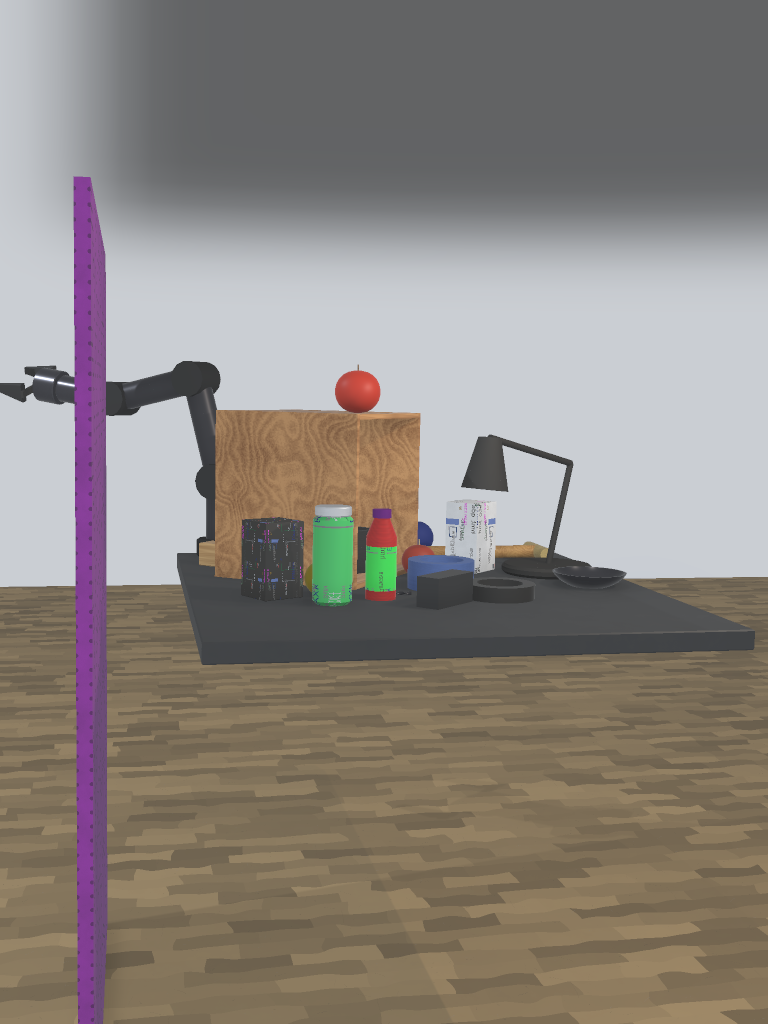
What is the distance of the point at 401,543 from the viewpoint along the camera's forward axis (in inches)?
86.16

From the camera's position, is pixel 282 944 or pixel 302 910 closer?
pixel 282 944

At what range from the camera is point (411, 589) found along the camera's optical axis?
196.7 cm

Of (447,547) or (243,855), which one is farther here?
(243,855)

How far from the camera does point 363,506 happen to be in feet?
7.27

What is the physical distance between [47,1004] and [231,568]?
0.84 meters

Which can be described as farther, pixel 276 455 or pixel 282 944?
pixel 282 944

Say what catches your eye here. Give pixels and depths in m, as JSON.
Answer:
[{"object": "bowl", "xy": [589, 571], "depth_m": 2.096}]

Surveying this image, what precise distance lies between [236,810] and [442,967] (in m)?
0.96

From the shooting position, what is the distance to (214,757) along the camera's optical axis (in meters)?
3.52

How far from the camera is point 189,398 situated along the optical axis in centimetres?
228.6

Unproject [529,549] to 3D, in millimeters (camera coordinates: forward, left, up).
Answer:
(2373, -292, -75)

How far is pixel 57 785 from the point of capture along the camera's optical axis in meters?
3.24

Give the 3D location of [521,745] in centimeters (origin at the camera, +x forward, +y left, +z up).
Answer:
(370.3, -43.1, -73.1)

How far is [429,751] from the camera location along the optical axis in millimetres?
3621

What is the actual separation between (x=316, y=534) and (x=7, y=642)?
3.61 metres

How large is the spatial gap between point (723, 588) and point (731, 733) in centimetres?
312.5

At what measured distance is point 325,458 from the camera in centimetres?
195.3
